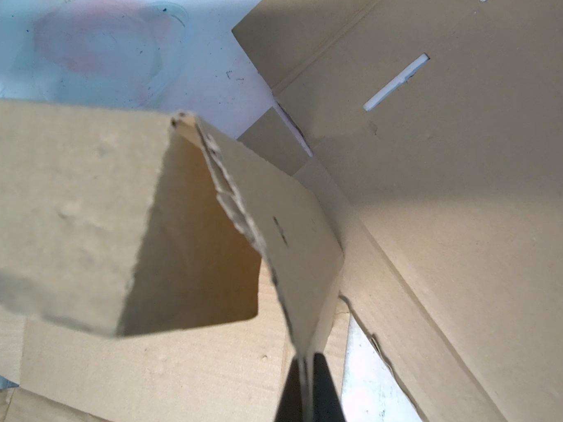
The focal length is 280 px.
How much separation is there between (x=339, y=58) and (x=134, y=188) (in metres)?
0.19

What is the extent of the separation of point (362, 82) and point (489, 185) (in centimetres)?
11.6

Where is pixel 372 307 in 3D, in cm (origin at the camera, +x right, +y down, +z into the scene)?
(6.9, 6.8, 20.4)

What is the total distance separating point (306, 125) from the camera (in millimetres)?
223

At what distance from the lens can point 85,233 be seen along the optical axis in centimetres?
8.8

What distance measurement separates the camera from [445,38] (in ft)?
0.64

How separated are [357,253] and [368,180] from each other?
52 mm

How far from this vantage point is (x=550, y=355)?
170 mm

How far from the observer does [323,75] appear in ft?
0.72

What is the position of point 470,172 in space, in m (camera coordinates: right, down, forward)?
(0.136, -0.026, 0.188)

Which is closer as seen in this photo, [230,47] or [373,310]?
[373,310]

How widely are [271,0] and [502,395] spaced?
300mm

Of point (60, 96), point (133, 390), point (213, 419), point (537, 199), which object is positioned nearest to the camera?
point (537, 199)

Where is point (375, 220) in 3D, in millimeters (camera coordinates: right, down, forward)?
(72, 7, 205)

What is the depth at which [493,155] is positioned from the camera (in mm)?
183

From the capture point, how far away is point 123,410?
26.8 cm

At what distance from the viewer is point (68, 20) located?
30.6 centimetres

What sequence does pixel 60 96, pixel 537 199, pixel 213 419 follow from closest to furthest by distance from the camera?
pixel 537 199, pixel 213 419, pixel 60 96

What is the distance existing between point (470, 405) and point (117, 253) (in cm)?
23.4

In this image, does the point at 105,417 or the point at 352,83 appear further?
the point at 105,417

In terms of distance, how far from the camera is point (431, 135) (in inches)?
7.72

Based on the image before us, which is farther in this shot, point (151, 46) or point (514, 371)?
point (151, 46)

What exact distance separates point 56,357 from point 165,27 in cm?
31.6
